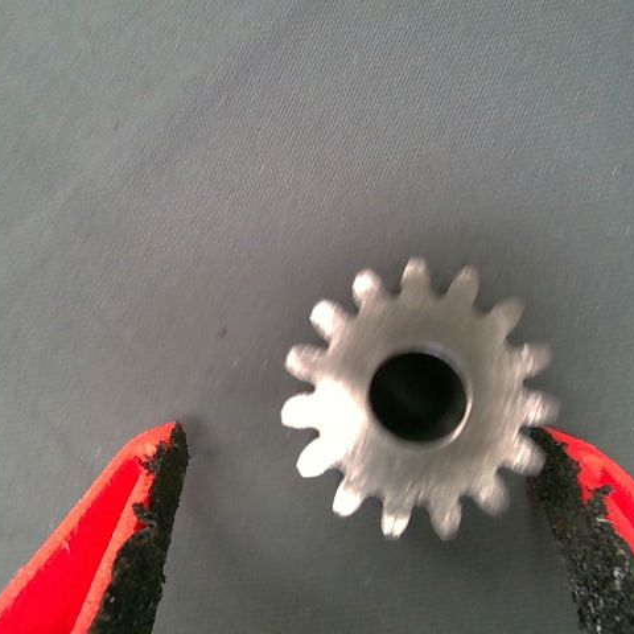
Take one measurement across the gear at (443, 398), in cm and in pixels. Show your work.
Physical size ≈ 5.1 cm
Edges: (289, 398), (554, 398)
Apparent size = 554 - 289 = 265 px
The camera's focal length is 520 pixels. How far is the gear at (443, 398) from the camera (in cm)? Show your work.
Distance from the camera = focal length × physical size / apparent size = 520 × 5.1 / 265 = 10.0 cm
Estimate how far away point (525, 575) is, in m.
0.099
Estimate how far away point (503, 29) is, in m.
0.105
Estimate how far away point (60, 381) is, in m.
0.109
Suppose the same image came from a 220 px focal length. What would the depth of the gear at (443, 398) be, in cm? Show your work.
Distance from the camera = focal length × physical size / apparent size = 220 × 5.1 / 265 = 4.2 cm
